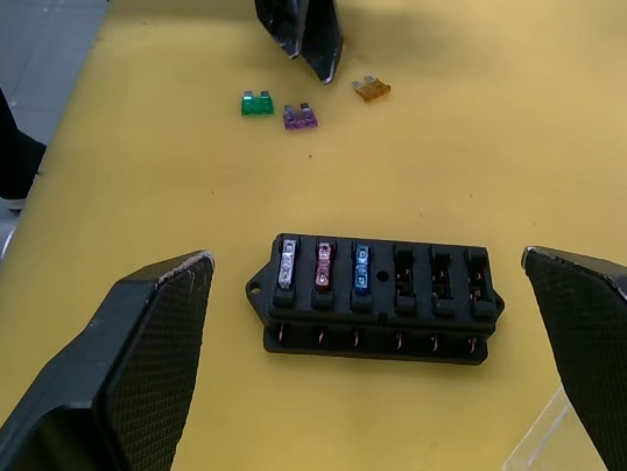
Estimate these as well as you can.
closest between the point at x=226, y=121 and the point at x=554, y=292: The point at x=554, y=292.
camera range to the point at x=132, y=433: 63 millimetres.
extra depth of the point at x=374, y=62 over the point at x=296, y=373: 93 millimetres.
